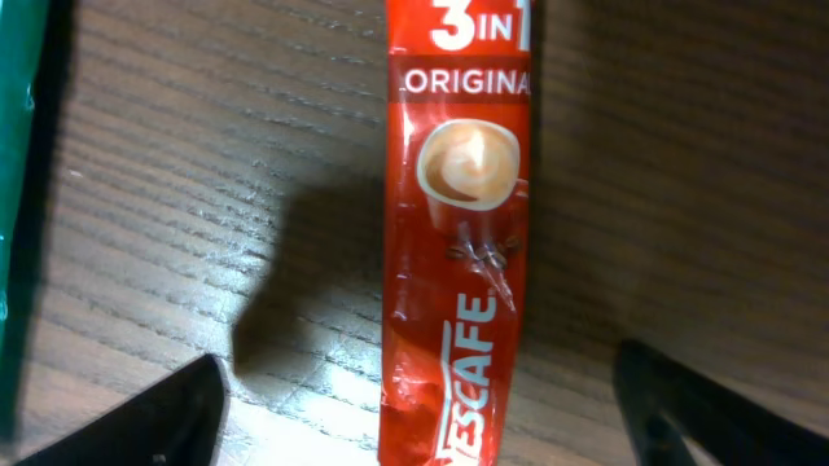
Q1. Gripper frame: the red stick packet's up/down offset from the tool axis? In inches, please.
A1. Up 2.8 inches

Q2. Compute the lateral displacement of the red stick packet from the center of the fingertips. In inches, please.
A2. Right 0.3 inches

